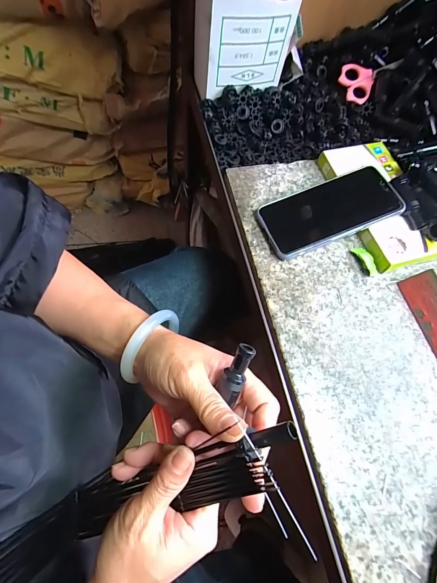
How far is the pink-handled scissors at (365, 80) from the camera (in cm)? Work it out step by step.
Edges: (400, 59), (359, 105)
Physical span across the view ≈ 9.3 cm
Span in the image = √((400 - 359)² + (105 - 59)²) = 62 px
Focal length ≈ 290 px
Depth = focal length · physical span / span in the image = 290 · 9.3 / 62 = 43.5 cm
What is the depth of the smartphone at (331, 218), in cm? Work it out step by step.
Edges: (266, 235), (392, 185)
Physical span across the view ≈ 15.9 cm
Span in the image = √((392 - 266)² + (235 - 185)²) = 136 px
Depth = focal length · physical span / span in the image = 290 · 15.9 / 136 = 33.9 cm
